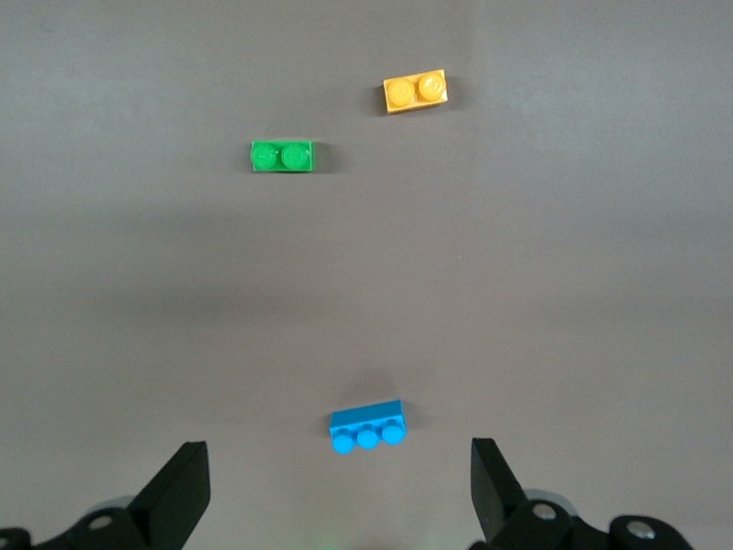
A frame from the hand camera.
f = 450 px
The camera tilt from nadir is 16°.
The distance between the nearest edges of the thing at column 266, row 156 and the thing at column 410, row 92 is 3.4 inches.
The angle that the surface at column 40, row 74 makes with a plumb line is 90°.
